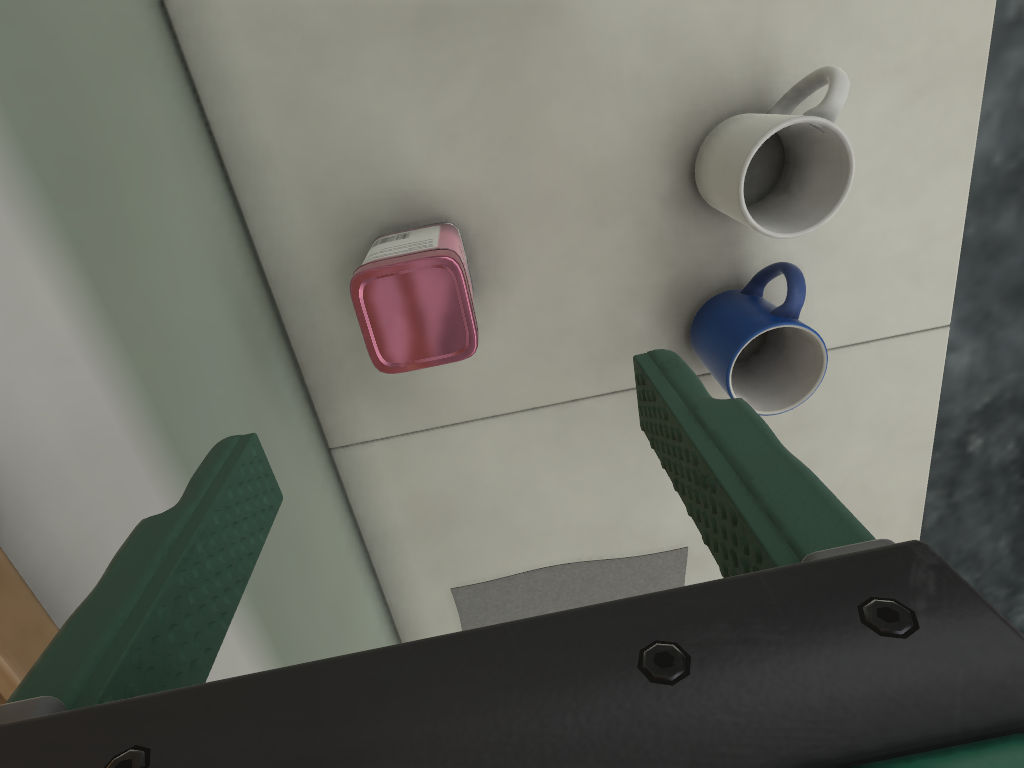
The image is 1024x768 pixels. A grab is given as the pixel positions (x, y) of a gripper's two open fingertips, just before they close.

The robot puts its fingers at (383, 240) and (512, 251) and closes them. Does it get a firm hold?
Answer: No

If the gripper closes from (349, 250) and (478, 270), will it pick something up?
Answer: Yes

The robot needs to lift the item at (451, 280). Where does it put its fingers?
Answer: [[344, 274], [471, 251]]

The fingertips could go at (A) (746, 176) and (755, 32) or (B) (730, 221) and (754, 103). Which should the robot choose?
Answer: B

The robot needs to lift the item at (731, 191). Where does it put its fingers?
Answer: [[717, 219], [761, 105]]

